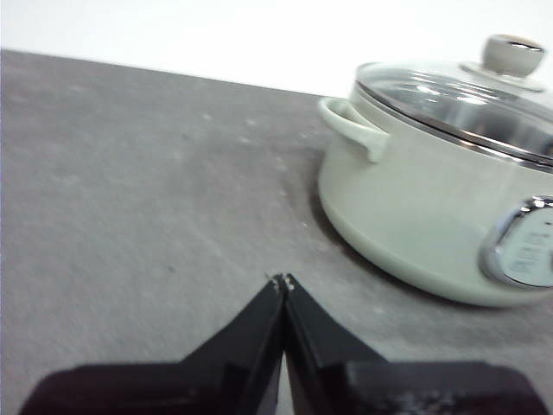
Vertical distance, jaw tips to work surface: 120 mm
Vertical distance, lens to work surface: 212 mm
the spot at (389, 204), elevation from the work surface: 75 mm
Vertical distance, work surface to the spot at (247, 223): 0 mm
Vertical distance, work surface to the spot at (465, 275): 47 mm
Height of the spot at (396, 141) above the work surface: 120 mm
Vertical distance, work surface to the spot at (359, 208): 57 mm
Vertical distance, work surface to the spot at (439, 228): 76 mm
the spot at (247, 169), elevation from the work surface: 0 mm
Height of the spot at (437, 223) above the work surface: 79 mm
